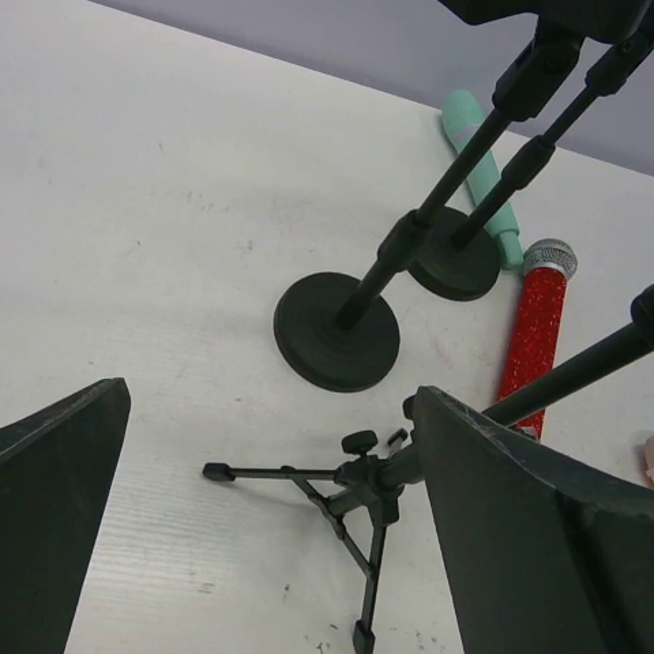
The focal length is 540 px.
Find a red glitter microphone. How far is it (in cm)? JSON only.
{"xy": [551, 259], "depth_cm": 51.8}
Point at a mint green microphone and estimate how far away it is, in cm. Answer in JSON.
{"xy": [462, 115], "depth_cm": 60.9}
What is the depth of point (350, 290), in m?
0.461
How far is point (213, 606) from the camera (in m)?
0.332
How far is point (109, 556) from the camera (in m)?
0.329
